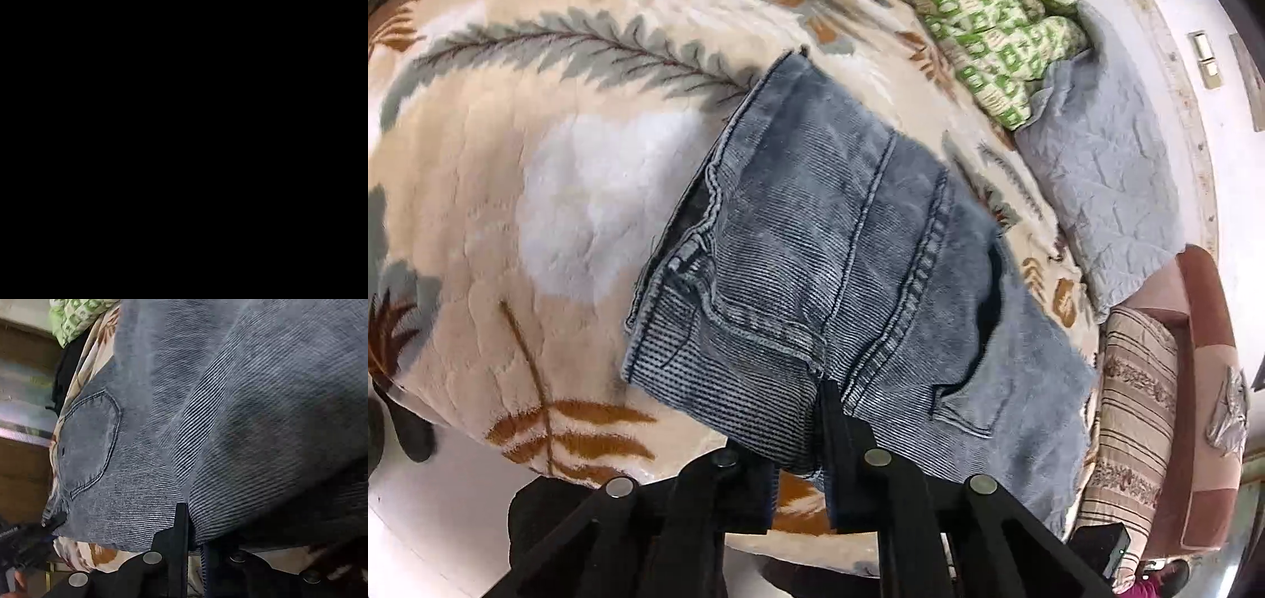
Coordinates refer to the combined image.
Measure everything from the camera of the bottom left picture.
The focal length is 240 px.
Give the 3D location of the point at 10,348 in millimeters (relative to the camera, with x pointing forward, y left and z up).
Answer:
(856, 838, 479)

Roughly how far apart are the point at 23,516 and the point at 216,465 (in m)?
0.953

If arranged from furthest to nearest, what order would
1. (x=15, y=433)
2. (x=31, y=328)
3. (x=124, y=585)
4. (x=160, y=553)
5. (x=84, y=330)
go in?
(x=31, y=328), (x=15, y=433), (x=84, y=330), (x=160, y=553), (x=124, y=585)

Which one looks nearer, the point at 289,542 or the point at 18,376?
the point at 289,542

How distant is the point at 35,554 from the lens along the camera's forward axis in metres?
0.286

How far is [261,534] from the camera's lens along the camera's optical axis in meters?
0.099

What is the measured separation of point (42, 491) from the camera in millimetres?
839

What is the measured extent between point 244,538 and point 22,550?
0.319 m

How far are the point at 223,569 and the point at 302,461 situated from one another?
4.8 centimetres

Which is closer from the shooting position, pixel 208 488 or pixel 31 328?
pixel 208 488

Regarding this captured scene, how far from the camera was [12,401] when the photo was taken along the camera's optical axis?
2.751 feet

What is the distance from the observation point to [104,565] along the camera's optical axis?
11.12 inches

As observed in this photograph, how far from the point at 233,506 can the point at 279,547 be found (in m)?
0.033

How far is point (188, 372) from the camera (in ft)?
0.507

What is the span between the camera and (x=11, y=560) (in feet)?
0.785

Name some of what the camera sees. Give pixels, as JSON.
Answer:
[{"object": "pants", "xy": [299, 376]}, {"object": "back pocket", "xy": [87, 441]}]

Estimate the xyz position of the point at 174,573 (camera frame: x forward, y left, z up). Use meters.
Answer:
(0.075, 0.003, -0.043)

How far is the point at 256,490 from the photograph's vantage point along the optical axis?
0.088 metres
